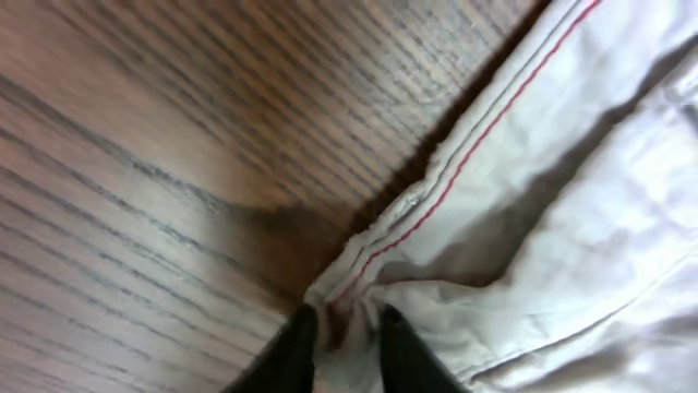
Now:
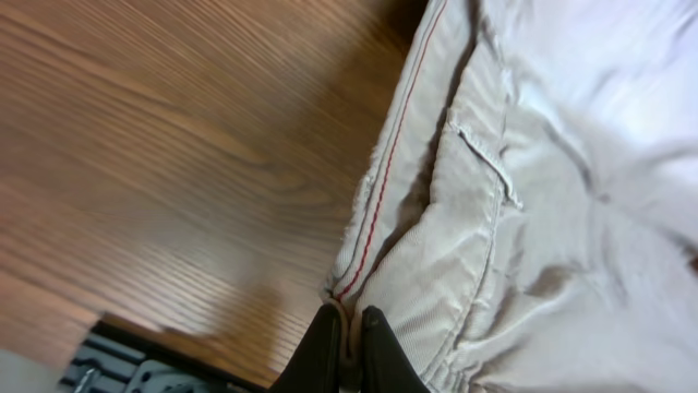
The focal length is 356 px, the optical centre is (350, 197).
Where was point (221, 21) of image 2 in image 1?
out of view
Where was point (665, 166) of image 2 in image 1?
out of view
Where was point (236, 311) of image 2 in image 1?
out of view
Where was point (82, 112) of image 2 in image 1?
out of view
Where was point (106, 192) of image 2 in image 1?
out of view
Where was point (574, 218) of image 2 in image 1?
out of view
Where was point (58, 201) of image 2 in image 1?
out of view
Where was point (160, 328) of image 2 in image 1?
out of view
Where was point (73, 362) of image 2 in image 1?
out of view
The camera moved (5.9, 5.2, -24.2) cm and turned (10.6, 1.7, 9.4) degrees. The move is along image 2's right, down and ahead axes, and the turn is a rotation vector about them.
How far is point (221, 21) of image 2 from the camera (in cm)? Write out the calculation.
Same point in image 1: out of view, so can't triangulate
Depth ≈ 29.5 cm
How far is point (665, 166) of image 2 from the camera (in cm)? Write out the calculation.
Same point in image 1: out of view, so can't triangulate
Depth ≈ 35.5 cm
